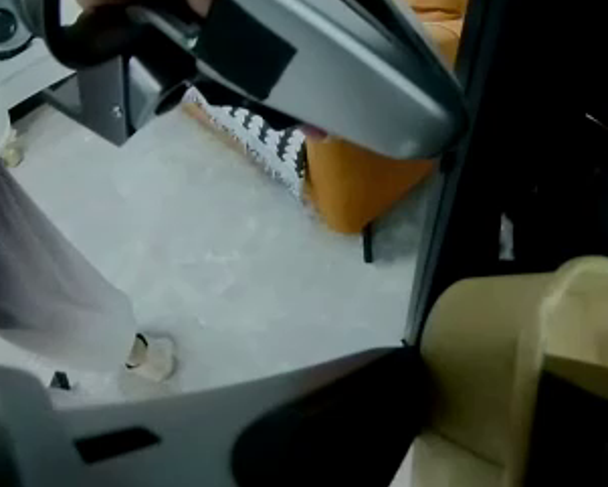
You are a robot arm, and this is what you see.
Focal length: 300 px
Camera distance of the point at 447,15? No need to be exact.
Approx. 0.56m.
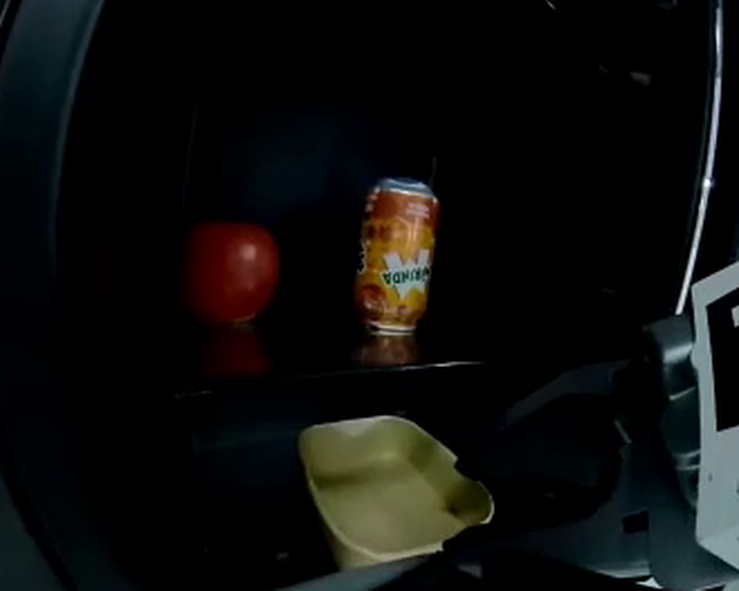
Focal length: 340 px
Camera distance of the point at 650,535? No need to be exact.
Approx. 0.07m.
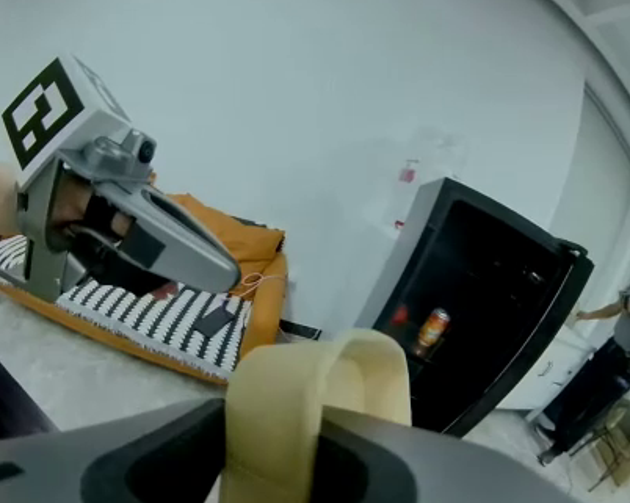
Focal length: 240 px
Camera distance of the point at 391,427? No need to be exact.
Approx. 0.07m.
